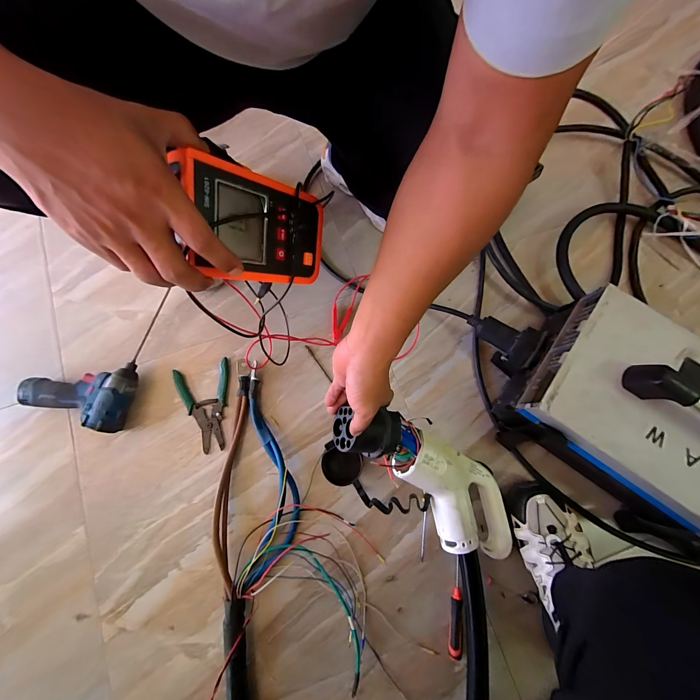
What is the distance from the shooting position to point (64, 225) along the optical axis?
0.669ft

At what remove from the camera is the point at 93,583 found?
0.513m

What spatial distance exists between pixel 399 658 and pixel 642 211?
986mm

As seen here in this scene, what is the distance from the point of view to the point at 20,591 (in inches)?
20.08

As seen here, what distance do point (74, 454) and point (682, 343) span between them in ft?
3.346

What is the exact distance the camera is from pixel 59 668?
0.488m

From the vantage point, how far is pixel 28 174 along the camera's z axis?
18.3 cm

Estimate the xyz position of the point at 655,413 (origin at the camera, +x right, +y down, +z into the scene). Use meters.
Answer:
(0.423, 0.088, 0.427)

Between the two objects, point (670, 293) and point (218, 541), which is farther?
point (670, 293)

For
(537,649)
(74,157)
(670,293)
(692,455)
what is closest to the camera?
(74,157)

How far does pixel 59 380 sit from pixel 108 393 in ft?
0.478

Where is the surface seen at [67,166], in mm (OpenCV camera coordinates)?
(-167, -108, 182)

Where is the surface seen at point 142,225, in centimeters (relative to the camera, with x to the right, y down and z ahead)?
(-14.1, -8.5, 21.0)

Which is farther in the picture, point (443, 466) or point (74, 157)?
point (443, 466)

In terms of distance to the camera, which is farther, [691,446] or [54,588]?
[54,588]

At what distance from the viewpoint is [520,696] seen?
1.593ft

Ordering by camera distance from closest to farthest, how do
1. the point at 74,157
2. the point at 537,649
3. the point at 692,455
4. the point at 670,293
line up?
the point at 74,157
the point at 692,455
the point at 537,649
the point at 670,293

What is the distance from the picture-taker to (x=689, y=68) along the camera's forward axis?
764 mm

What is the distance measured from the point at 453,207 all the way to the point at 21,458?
0.803 meters

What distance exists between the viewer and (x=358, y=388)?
33.9cm

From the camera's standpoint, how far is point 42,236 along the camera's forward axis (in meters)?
0.659

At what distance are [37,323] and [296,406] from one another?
1.788ft

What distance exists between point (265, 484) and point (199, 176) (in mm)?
488
